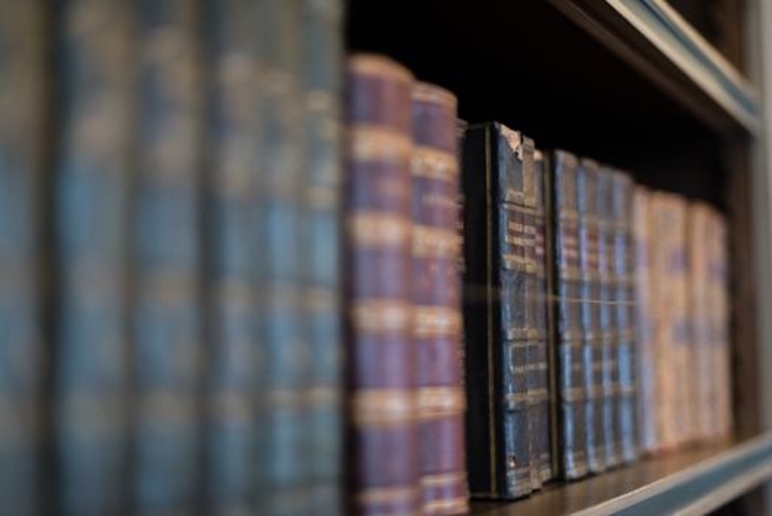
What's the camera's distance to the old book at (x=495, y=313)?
87.4 centimeters
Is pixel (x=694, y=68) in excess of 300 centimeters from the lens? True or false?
False
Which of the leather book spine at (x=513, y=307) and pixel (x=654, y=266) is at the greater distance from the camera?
Pixel (x=654, y=266)
